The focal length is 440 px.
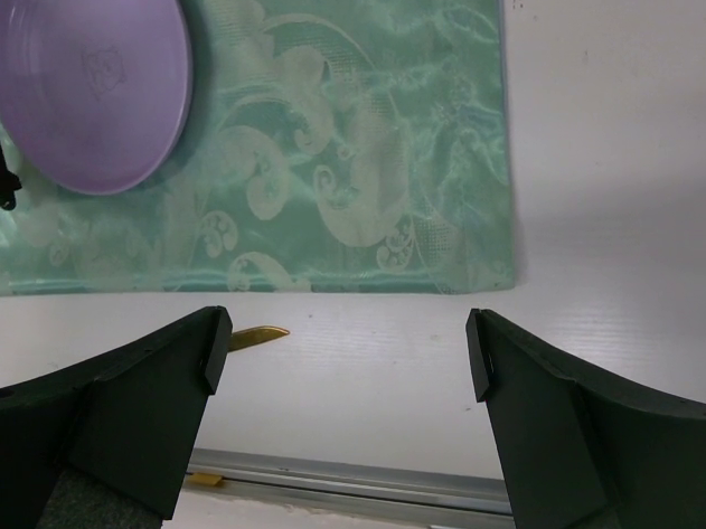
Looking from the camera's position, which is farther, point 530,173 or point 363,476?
point 363,476

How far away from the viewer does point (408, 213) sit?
304 millimetres

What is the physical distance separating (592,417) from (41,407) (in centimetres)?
8.9

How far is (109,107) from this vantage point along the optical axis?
358 millimetres

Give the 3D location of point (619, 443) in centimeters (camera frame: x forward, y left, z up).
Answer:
(6.4, -4.0, -2.7)

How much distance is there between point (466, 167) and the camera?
11.19 inches

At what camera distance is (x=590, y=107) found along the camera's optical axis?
25.6 centimetres

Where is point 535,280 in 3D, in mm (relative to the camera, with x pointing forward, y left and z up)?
(290, -122, -10)

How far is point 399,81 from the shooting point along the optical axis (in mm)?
285

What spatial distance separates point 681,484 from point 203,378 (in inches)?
4.67

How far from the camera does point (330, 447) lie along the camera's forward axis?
380mm

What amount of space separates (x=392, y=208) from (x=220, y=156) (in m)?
0.140

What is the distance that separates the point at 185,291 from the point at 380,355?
17.4 cm

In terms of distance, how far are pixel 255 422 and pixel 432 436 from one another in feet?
0.526

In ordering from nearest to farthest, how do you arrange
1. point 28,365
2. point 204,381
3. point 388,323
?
point 204,381
point 388,323
point 28,365

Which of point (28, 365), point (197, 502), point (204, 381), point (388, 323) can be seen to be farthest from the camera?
point (28, 365)

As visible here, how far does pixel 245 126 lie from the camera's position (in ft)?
1.072

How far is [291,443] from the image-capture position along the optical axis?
0.393m

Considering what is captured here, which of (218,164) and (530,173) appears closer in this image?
(530,173)

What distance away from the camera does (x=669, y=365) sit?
27.7 cm

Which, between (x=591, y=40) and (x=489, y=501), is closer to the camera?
(x=591, y=40)

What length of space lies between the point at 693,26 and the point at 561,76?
0.068 metres

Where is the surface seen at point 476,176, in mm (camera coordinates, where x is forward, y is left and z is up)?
(284, -80, 58)
